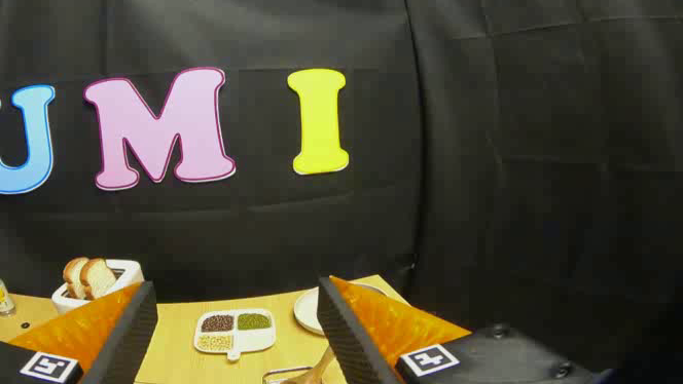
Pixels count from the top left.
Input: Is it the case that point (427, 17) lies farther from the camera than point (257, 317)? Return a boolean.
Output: true
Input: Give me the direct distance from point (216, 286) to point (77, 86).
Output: About 717 millimetres, straight-line.
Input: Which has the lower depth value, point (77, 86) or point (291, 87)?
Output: Point (77, 86) is closest.
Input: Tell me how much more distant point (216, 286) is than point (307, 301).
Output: Roughly 138 millimetres.
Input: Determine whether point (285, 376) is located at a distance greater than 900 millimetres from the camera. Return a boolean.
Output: false
